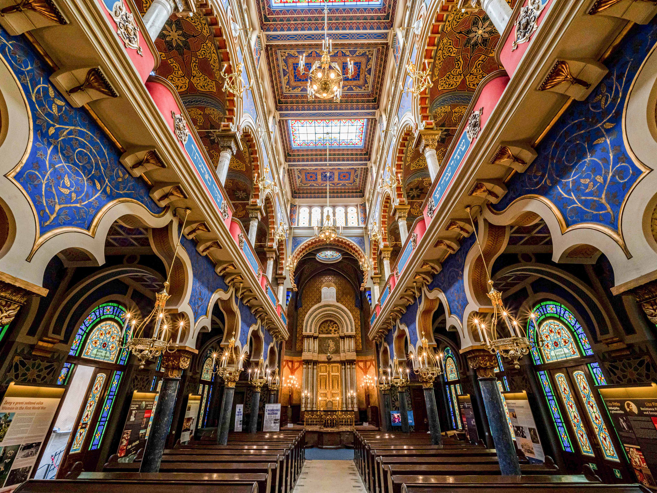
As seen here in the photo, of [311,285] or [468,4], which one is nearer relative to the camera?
[468,4]

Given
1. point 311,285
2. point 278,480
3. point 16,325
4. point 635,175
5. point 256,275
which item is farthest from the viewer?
point 311,285

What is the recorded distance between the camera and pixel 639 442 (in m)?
5.58

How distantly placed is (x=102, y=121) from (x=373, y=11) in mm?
10741

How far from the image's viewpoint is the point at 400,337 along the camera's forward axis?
37.4 feet

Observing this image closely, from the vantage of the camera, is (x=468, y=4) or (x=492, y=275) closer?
(x=468, y=4)

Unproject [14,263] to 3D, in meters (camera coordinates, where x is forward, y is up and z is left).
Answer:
(2.53, -0.15, 2.58)

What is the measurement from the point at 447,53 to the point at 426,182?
5251mm

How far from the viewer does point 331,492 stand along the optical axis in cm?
689

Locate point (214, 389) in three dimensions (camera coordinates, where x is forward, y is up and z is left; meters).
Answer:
(13.94, -6.57, 5.21)

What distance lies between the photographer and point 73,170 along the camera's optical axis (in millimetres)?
3212

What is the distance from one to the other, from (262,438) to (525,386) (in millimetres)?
8029

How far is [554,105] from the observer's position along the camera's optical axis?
324 cm

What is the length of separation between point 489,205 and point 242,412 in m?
14.8

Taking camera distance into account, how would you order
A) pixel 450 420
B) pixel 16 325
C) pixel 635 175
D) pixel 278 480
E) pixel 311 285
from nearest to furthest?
pixel 635 175, pixel 278 480, pixel 16 325, pixel 450 420, pixel 311 285

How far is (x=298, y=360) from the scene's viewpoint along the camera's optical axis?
18.2 meters

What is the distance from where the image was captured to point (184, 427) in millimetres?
10891

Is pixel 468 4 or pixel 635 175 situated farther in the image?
pixel 468 4

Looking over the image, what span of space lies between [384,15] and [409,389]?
15254 millimetres

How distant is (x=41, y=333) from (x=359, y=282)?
1588cm

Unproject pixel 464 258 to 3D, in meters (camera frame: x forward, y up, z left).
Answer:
(5.70, -0.24, -2.57)

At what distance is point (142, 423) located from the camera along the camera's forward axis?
30.1 ft

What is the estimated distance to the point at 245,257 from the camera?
7820 millimetres
